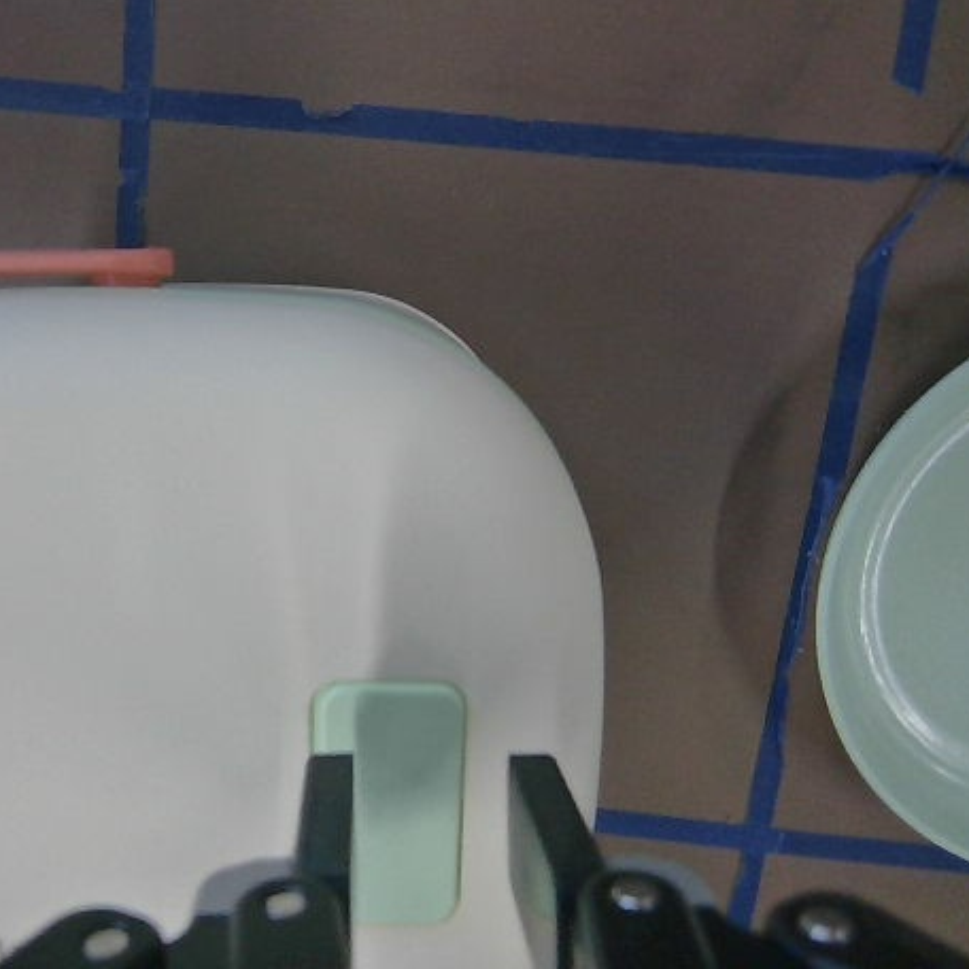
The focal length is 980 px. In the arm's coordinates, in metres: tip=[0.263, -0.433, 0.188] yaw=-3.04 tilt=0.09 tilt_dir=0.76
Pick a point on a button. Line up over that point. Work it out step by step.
Button: at (389, 802)
Going straight down, the gripper lands at: (432, 808)
Offset right in the image ≈ -0.007 m
Offset up in the image ≈ 0.001 m
Image right, in the arm's axes = (cos(yaw), sin(yaw)) = (cos(-3.04), sin(-3.04)) = (-0.995, -0.101)
Image up, in the arm's axes = (-sin(yaw), cos(yaw)) = (0.101, -0.995)
Move = offset right * image right + offset up * image up = -0.007 * (-0.995, -0.101) + 0.001 * (0.101, -0.995) = (0.007, 0.000) m
Target = tip + move = (0.263, -0.433) + (0.007, 0.000) = (0.270, -0.433) m
Length of the move = sqrt(0.007^2 + 0.000^2) = 0.007 m
Lined up to begin with (within 0.02 m)? 0.007 < 0.02, so yes
